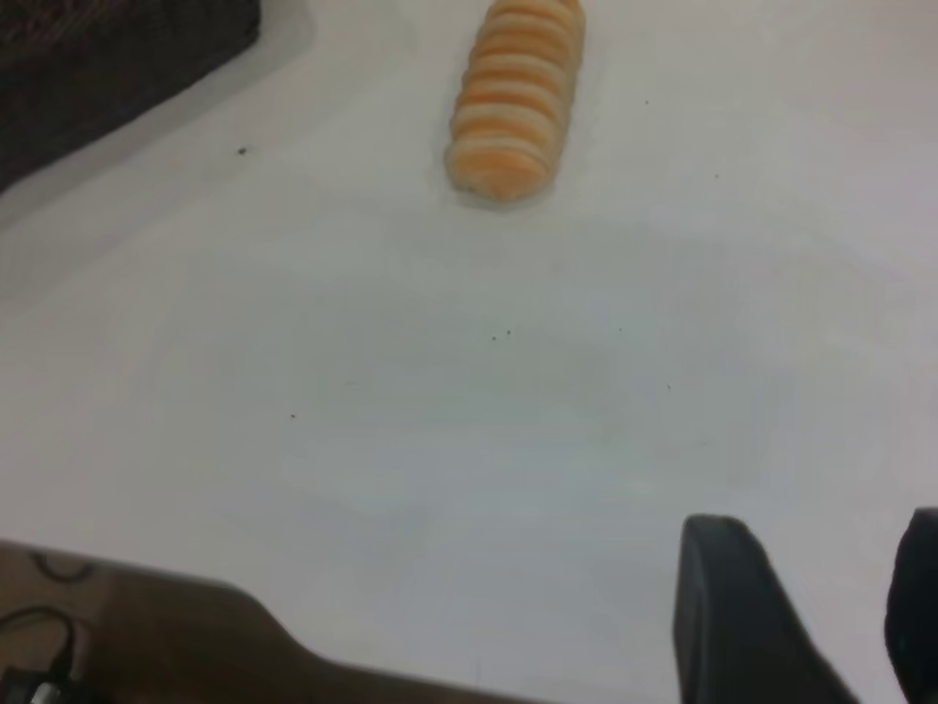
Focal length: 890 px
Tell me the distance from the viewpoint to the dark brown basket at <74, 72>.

Roughly 0.471 m.

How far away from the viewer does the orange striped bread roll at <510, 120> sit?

0.482 m from the camera.

